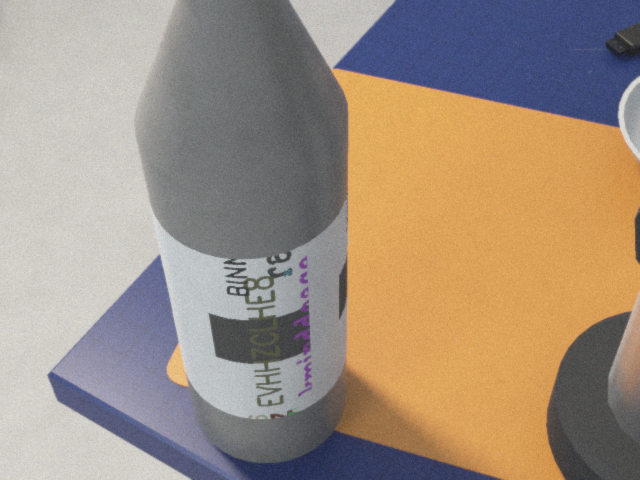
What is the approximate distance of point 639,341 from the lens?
16.07 inches

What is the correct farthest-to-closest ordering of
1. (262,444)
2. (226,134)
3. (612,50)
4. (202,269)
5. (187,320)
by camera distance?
(612,50) > (262,444) > (187,320) > (202,269) > (226,134)

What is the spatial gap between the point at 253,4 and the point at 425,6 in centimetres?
41.8

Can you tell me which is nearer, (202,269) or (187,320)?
(202,269)

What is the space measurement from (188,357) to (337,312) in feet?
0.227

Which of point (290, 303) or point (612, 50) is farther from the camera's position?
point (612, 50)

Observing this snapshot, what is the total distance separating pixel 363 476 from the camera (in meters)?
0.469

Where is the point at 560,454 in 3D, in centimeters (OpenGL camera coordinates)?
(10.9, -9.8, -45.9)

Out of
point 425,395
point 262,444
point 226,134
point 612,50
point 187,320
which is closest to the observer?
point 226,134

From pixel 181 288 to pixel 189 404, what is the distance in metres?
0.123

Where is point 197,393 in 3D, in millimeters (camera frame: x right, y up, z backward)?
(-55, -69, -454)

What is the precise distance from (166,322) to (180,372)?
0.110 feet

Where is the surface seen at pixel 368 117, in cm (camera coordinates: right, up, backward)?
(3.0, 7.6, -62.9)

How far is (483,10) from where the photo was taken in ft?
2.296

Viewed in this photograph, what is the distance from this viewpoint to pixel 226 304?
1.252 ft

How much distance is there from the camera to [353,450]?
1.569ft

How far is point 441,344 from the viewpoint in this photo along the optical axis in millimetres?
516

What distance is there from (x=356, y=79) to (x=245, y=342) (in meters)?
0.297

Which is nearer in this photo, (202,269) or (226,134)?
(226,134)

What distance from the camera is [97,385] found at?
50.4cm

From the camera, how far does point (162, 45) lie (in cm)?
33.0

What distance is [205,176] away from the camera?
1.089 feet

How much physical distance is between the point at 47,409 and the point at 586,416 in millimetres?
1020
